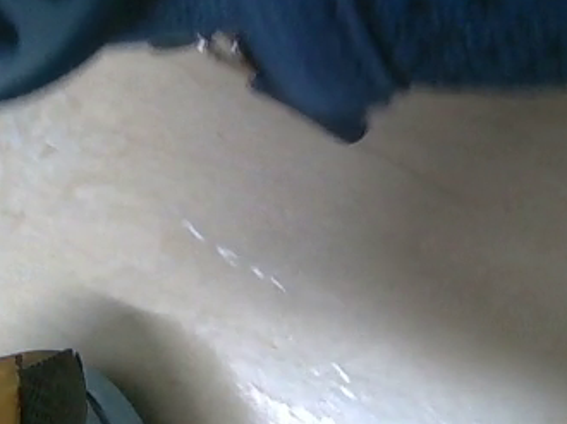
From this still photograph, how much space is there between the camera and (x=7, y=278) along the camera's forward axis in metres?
0.175

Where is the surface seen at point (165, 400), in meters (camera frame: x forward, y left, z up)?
(0.152, 0.025, -0.040)

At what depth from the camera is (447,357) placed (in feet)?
0.389

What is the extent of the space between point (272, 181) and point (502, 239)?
46mm

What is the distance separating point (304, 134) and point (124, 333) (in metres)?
0.064

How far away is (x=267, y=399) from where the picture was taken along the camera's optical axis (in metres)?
0.139

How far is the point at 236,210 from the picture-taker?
0.454ft

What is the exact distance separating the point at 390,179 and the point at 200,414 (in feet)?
0.217

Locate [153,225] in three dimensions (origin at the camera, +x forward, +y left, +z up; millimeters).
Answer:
(150, 28, -3)

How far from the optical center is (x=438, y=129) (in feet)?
0.379

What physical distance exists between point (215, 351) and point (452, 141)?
2.61 inches

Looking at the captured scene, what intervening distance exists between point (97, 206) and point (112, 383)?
3.9cm

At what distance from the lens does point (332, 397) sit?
0.430ft

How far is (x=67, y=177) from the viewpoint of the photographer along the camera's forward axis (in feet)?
0.531

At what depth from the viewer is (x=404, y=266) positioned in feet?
0.397

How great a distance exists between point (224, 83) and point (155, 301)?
0.165 feet

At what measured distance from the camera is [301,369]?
134mm

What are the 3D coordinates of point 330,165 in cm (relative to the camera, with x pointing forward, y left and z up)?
(12.7, -0.9, 0.9)
